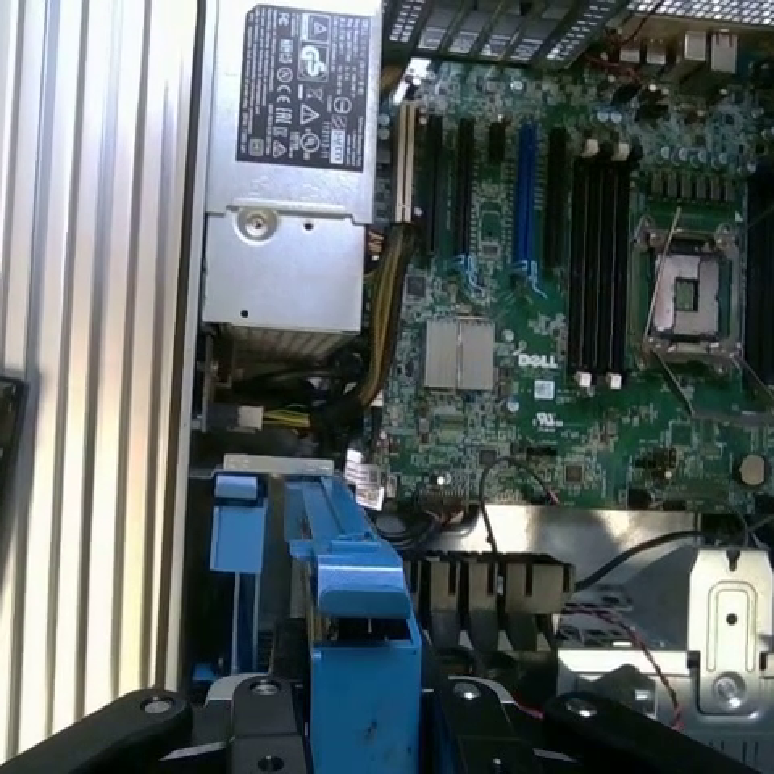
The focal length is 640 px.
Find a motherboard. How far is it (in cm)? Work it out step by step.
Position in the image: (607, 313)
Edge pixels: (592, 507), (600, 62)
Size in the image = √((600 - 592)² + (507 - 62)²) = 445 px
True size ≈ 28.8 cm
Depth = focal length · true size / size in the image = 640 · 28.8 / 445 = 41.4 cm
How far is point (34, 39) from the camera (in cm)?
40.5
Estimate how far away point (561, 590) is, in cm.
32.2
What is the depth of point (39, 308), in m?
0.401
